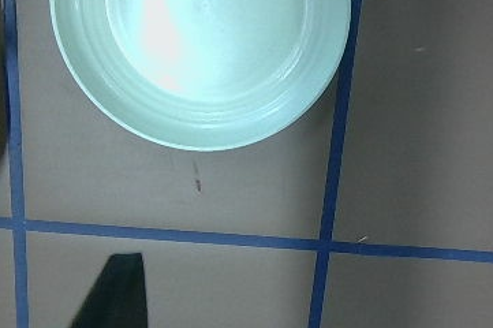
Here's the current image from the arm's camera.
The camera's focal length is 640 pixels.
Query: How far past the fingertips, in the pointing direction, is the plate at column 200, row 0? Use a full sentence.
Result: The plate at column 200, row 0 lies ahead of the gripper tips, along the gripper axis, by 29.7 centimeters.
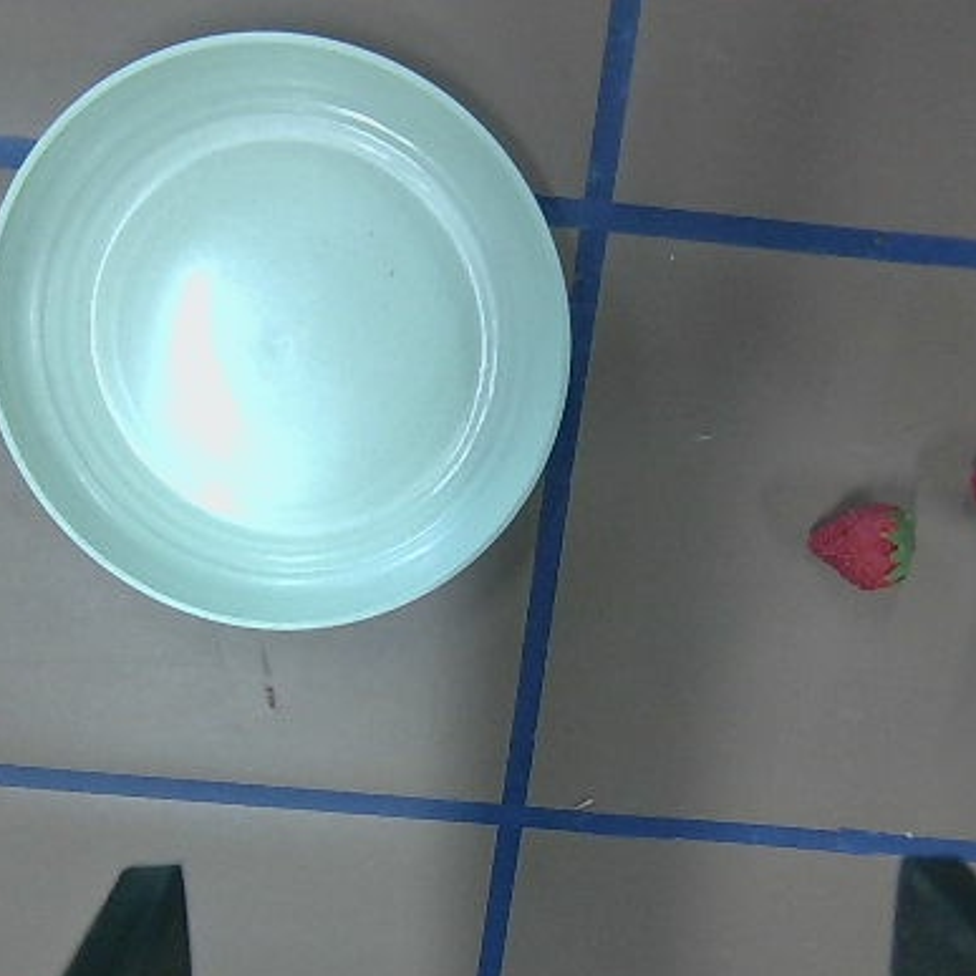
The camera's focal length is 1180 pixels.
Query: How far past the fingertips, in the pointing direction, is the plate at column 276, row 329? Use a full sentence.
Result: The plate at column 276, row 329 lies ahead of the gripper tips, along the gripper axis, by 27.6 centimeters.
